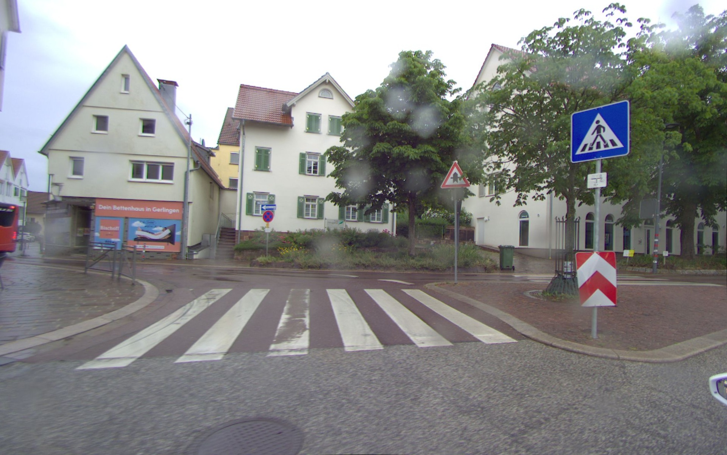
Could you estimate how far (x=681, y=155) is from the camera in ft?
57.9

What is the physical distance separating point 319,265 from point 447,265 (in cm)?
565

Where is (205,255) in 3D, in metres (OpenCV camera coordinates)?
(-10.85, 1.66, 25.21)

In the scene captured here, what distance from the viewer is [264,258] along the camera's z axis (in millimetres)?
17570

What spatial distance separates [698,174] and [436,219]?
15.1 meters

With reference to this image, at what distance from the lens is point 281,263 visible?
17.3m

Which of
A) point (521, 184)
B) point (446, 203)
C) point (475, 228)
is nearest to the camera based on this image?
point (521, 184)

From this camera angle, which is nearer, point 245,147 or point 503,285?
point 503,285

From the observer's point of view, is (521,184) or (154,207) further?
(154,207)

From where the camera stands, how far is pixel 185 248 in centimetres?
2185

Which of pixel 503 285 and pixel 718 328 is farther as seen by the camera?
pixel 503 285

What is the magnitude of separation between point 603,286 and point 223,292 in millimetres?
7718

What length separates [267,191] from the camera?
75.4 feet

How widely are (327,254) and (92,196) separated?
14.7 meters

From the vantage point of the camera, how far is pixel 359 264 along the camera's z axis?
1661 cm

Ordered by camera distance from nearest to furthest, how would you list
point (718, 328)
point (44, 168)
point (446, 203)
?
point (718, 328)
point (446, 203)
point (44, 168)

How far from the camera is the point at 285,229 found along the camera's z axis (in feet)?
76.4

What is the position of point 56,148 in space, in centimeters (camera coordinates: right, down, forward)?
(-1748, -443, 2104)

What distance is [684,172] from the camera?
1814 cm

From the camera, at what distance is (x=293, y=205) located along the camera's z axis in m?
23.4

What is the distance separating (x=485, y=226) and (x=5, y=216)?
30.7 meters

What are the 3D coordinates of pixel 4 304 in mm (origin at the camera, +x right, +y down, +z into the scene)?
(-6523, 1280, 6724)

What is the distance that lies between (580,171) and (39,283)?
13417mm
